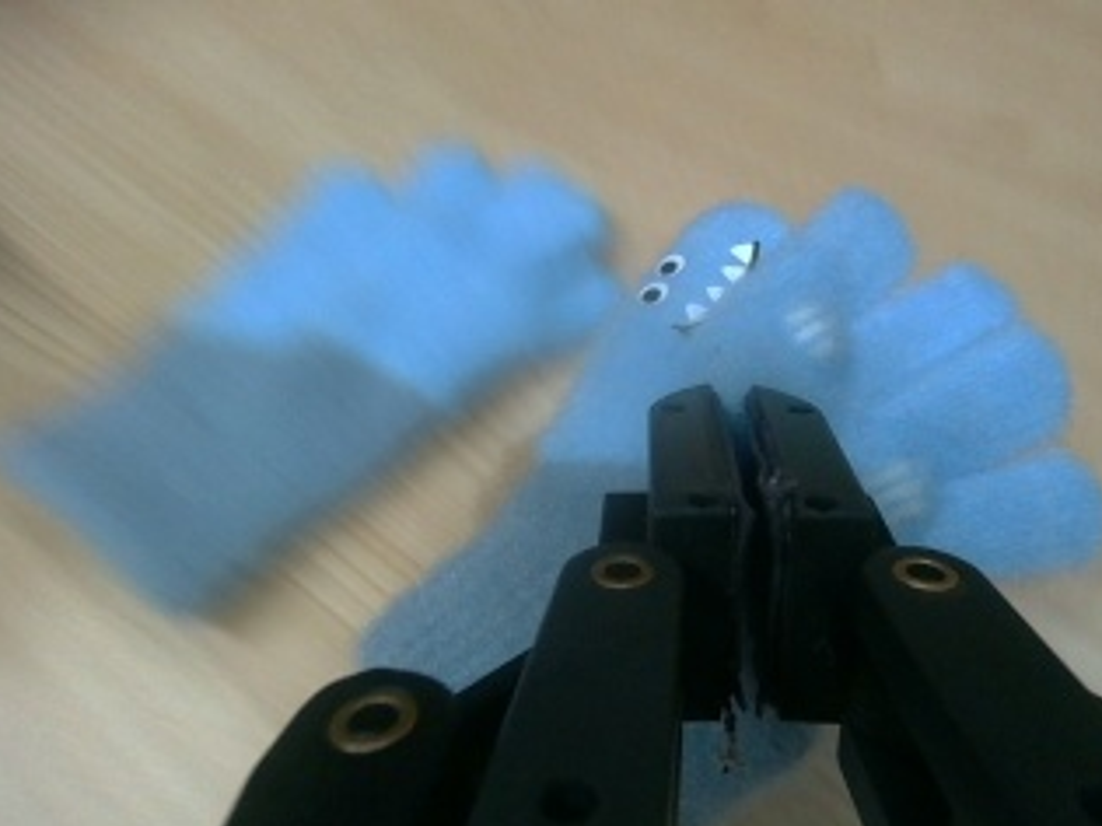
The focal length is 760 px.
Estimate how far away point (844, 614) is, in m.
0.076
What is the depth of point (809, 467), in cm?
8.5
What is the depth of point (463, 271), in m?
0.170
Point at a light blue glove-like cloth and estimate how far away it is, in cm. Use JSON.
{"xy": [414, 285], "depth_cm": 16.8}
